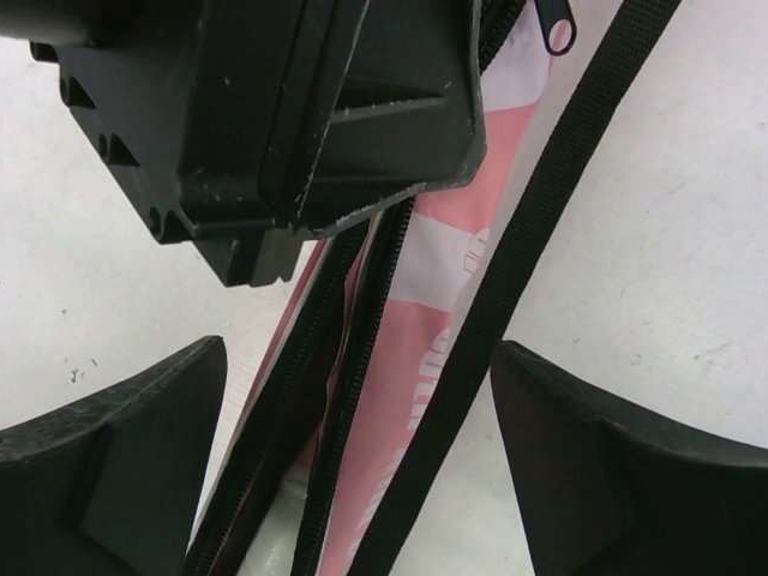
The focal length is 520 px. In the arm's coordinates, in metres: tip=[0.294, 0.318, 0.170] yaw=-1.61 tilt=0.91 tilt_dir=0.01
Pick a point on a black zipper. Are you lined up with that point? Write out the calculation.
Black zipper: pixel (327, 293)
Where the gripper would land if lowered vertically: (378, 327)
Gap right in the image ~ -0.007 m
Gap up in the image ~ 0.017 m
Image right, in the arm's axes = (cos(yaw), sin(yaw)) = (cos(-1.61), sin(-1.61)) = (-0.039, -0.999)
Image up, in the arm's axes = (-sin(yaw), cos(yaw)) = (0.999, -0.039)
Move = gap right * image right + gap up * image up = -0.007 * (-0.039, -0.999) + 0.017 * (0.999, -0.039) = (0.017, 0.006) m
Target = tip + move = (0.294, 0.318) + (0.017, 0.006) = (0.311, 0.324) m
Length of the move = sqrt(0.017**2 + 0.006**2) = 0.018 m
Lined up (within 0.02 m)? 0.018 < 0.02, so yes
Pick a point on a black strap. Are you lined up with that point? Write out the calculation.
Black strap: pixel (521, 239)
Where the gripper would land if lowered vertically: (378, 327)
Gap right in the image ~ 0.087 m
Gap up in the image ~ 0.053 m
Image right, in the arm's axes = (cos(yaw), sin(yaw)) = (cos(-1.61), sin(-1.61)) = (-0.039, -0.999)
Image up, in the arm's axes = (-sin(yaw), cos(yaw)) = (0.999, -0.039)
Move = gap right * image right + gap up * image up = 0.087 * (-0.039, -0.999) + 0.053 * (0.999, -0.039) = (0.050, -0.089) m
Target = tip + move = (0.294, 0.318) + (0.050, -0.089) = (0.344, 0.229) m
Length of the move = sqrt(0.050**2 + (-0.089)**2) = 0.102 m
Lined up (within 0.02 m)? 0.102 >= 0.02, so no
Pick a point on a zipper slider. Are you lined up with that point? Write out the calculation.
Zipper slider: pixel (563, 27)
Where the gripper would land if lowered vertically: (378, 327)
Gap right in the image ~ 0.054 m
Gap up in the image ~ 0.083 m
Image right, in the arm's axes = (cos(yaw), sin(yaw)) = (cos(-1.61), sin(-1.61)) = (-0.039, -0.999)
Image up, in the arm's axes = (-sin(yaw), cos(yaw)) = (0.999, -0.039)
Move = gap right * image right + gap up * image up = 0.054 * (-0.039, -0.999) + 0.083 * (0.999, -0.039) = (0.081, -0.057) m
Target = tip + move = (0.294, 0.318) + (0.081, -0.057) = (0.375, 0.261) m
Length of the move = sqrt(0.081**2 + (-0.057)**2) = 0.099 m
Lined up (within 0.02 m)? 0.099 >= 0.02, so no
